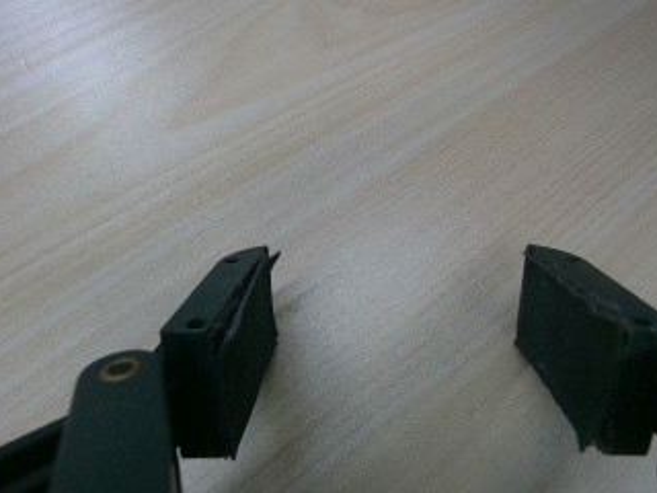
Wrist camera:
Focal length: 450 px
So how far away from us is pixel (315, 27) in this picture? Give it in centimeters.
15.5 centimeters
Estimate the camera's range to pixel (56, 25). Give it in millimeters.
161 millimeters
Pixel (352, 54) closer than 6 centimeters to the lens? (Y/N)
N
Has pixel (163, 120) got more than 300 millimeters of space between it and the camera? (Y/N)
N
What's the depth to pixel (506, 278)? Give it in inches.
4.4 inches
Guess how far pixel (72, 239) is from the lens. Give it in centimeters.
12.4 centimeters
